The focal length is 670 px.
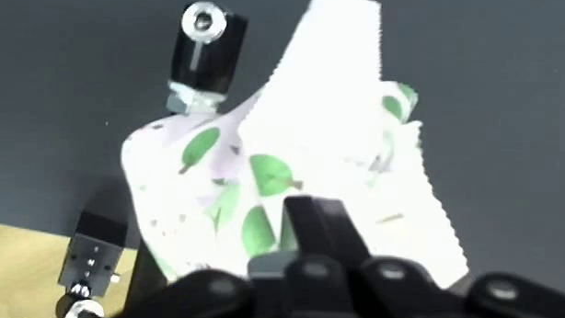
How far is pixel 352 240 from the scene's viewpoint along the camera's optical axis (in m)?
0.147

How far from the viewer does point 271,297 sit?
0.128m

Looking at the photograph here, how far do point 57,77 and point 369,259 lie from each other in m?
0.448

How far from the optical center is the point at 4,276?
163.5cm

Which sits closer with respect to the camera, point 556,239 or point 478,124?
point 478,124

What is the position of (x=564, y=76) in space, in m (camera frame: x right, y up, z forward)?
(0.219, 0.065, 0.566)

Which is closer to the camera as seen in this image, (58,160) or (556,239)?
(58,160)

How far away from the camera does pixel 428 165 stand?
0.601m

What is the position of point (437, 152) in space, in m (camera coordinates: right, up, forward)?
(0.129, 0.006, 0.594)

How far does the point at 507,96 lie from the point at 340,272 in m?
0.477

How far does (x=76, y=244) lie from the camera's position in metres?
0.562

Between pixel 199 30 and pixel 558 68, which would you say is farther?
pixel 558 68

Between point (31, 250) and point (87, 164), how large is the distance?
1.142 meters

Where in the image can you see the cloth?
(330, 97)

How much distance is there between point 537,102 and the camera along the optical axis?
576 millimetres

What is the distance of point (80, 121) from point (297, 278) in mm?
461

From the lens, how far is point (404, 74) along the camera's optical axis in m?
0.553

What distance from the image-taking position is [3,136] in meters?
0.553
